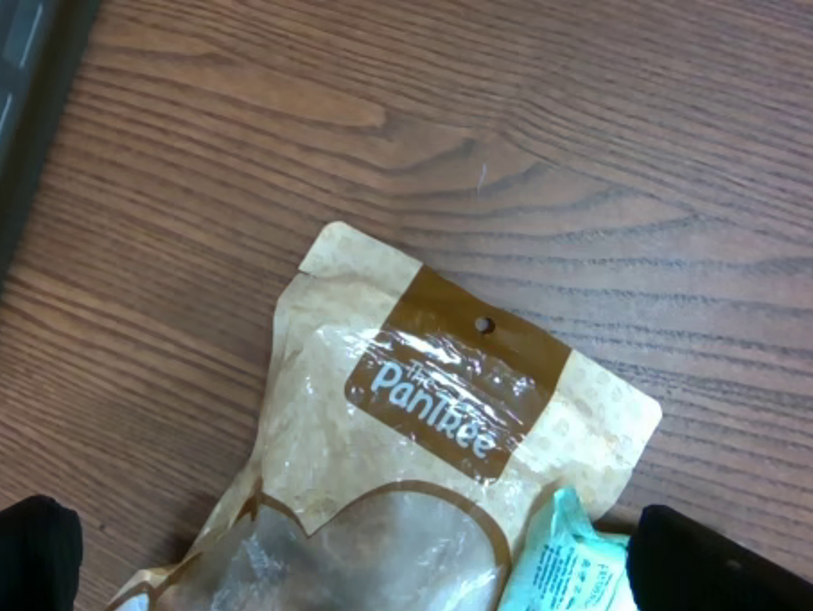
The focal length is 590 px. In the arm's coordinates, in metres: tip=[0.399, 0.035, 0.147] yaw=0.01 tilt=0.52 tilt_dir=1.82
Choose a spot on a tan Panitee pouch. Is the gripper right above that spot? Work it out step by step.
Tan Panitee pouch: pixel (440, 416)
Going straight down, the gripper lands at: (390, 428)
Gap right in the picture ~ 0.019 m
Gap up in the picture ~ 0.005 m
Picture right, in the arm's axes = (cos(yaw), sin(yaw)) = (cos(0.01), sin(0.01)) = (1.000, 0.010)
Picture up, in the arm's axes = (-sin(yaw), cos(yaw)) = (-0.010, 1.000)
Move = gap right * picture right + gap up * picture up = 0.019 * (1.000, 0.010) + 0.005 * (-0.010, 1.000) = (0.019, 0.005) m
New position = tip + move = (0.399, 0.035) + (0.019, 0.005) = (0.418, 0.040) m
Distance to move = sqrt(0.019**2 + 0.005**2) = 0.01965 m
Lined up (within 0.02 m)? 0.01965 < 0.02, so yes
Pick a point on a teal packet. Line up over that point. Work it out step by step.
Teal packet: pixel (568, 604)
Going straight down, the gripper lands at: (390, 428)
Gap right in the picture ~ 0.063 m
Gap up in the picture ~ -0.060 m
Picture right, in the arm's axes = (cos(yaw), sin(yaw)) = (cos(0.01), sin(0.01)) = (1.000, 0.010)
Picture up, in the arm's axes = (-sin(yaw), cos(yaw)) = (-0.010, 1.000)
Move = gap right * picture right + gap up * picture up = 0.063 * (1.000, 0.010) + (-0.060) * (-0.010, 1.000) = (0.064, -0.059) m
New position = tip + move = (0.399, 0.035) + (0.064, -0.059) = (0.463, -0.024) m
Distance to move = sqrt(0.064**2 + (-0.059)**2) = 0.087 m
Lined up before the move (within 0.02 m)? 0.087 >= 0.02, so no
